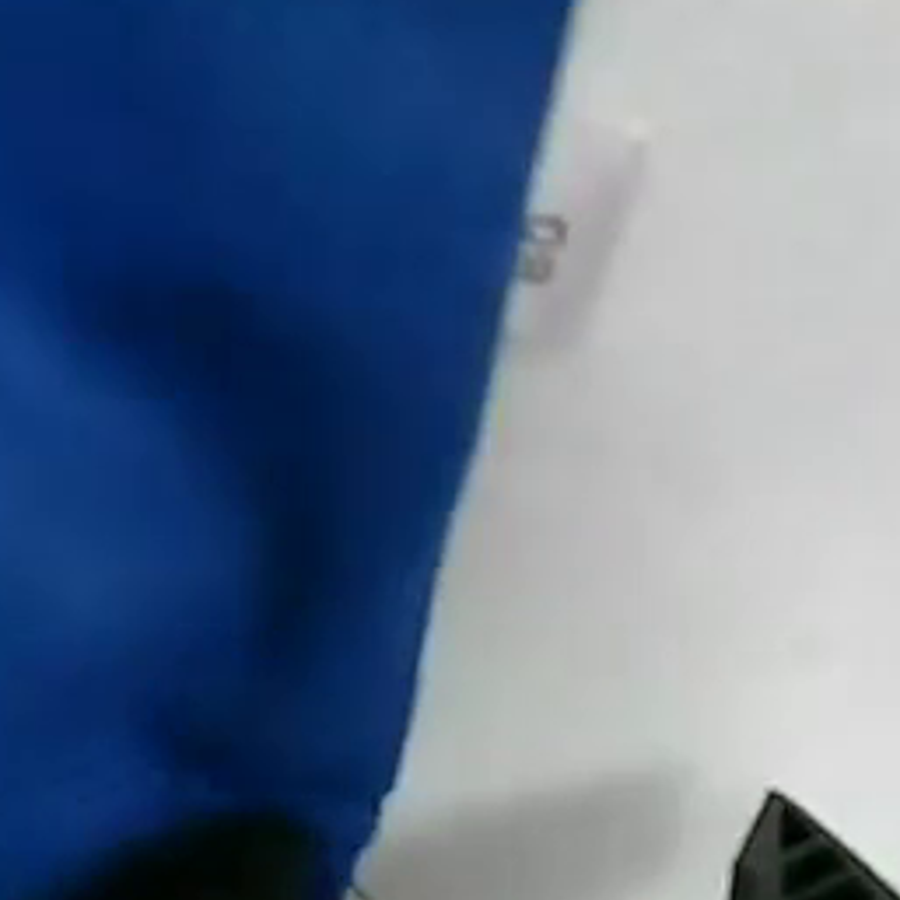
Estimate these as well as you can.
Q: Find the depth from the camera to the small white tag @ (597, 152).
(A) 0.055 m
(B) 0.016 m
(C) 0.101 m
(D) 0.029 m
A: C
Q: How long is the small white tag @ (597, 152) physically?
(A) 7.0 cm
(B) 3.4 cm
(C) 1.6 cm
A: C
